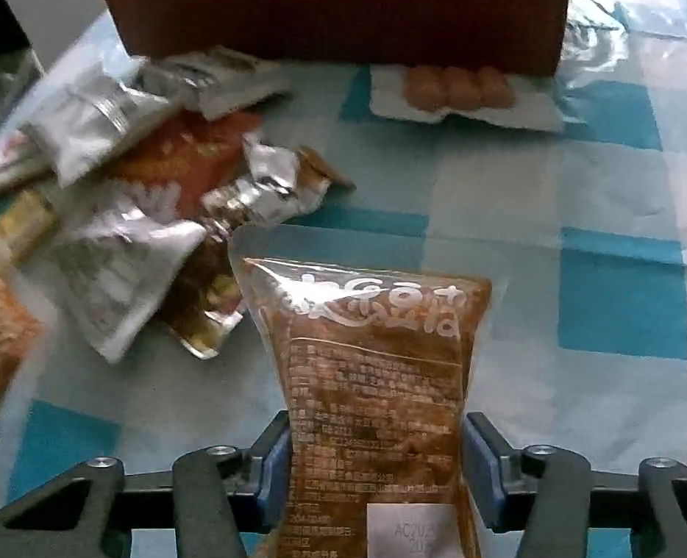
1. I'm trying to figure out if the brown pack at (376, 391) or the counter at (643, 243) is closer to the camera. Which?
The brown pack, I think.
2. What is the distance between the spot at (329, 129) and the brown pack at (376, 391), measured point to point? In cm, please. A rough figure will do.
18 cm
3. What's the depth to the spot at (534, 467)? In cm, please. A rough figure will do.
The spot at (534, 467) sits about 9 cm away.
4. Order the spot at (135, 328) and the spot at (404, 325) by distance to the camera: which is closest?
The spot at (404, 325) is closest.
